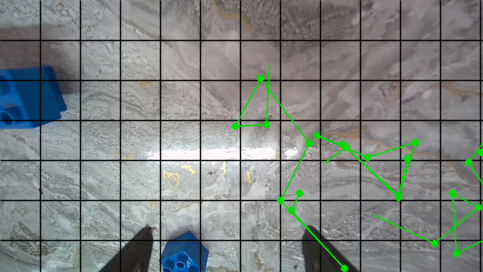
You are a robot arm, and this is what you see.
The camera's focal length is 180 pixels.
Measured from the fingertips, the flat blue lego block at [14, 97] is 13.7cm away.
